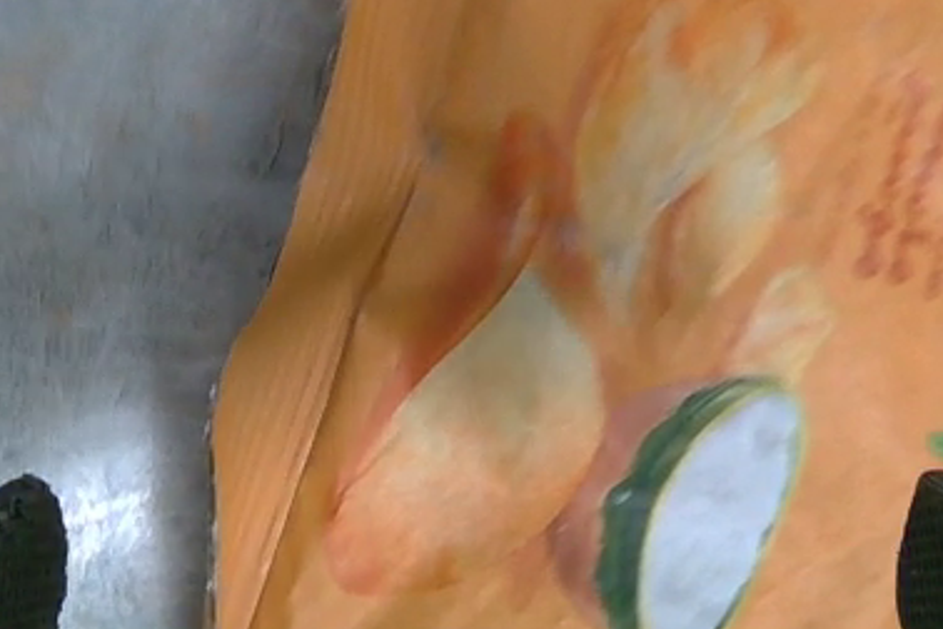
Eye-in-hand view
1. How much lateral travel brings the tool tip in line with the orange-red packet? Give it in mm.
Right by 33 millimetres.
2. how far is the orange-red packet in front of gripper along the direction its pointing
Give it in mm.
37 millimetres.
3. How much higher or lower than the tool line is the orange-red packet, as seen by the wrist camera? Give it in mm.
Up by 18 millimetres.
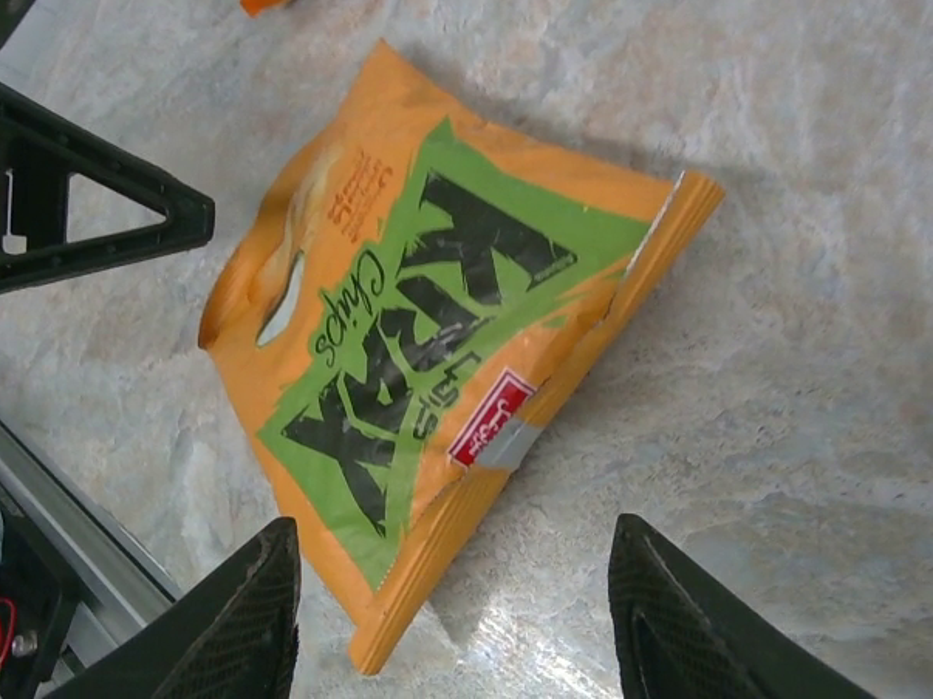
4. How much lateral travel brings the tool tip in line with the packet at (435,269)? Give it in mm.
Left by 6 millimetres.
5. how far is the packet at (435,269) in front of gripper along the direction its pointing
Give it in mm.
93 millimetres.
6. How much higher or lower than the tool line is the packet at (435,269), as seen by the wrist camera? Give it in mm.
Up by 12 millimetres.
